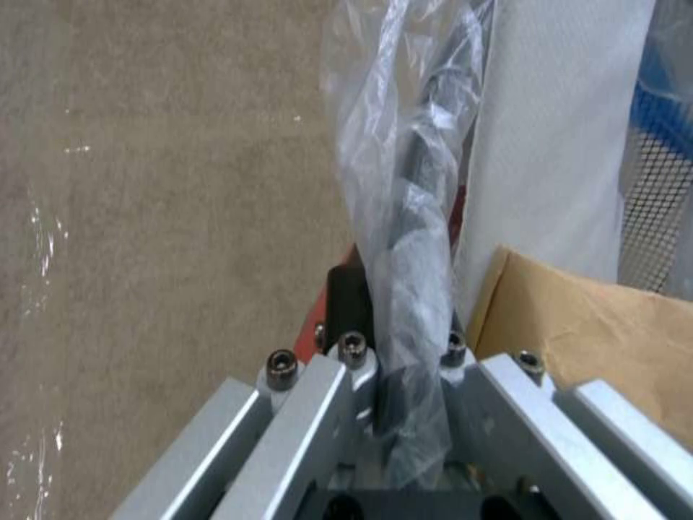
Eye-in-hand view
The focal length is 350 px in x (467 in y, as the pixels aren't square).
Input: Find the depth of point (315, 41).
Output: about 0.658m
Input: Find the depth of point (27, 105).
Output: about 0.466m
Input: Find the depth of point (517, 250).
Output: about 0.115m
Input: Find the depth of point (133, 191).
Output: about 0.461m
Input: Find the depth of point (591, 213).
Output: about 0.127m
